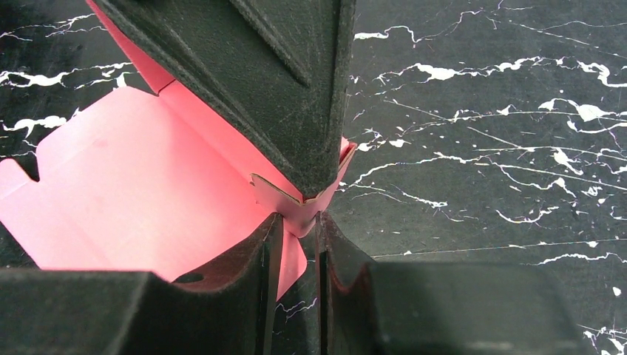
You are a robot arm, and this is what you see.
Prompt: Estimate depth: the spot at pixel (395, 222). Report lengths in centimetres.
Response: 18.5cm

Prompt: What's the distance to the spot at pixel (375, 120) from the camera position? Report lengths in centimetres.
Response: 21.0cm

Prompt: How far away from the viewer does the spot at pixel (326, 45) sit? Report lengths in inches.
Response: 3.2in

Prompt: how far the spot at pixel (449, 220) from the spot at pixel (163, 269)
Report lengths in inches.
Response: 6.3in

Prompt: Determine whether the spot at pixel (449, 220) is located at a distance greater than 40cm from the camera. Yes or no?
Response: no

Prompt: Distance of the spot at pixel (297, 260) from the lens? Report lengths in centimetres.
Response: 17.3cm

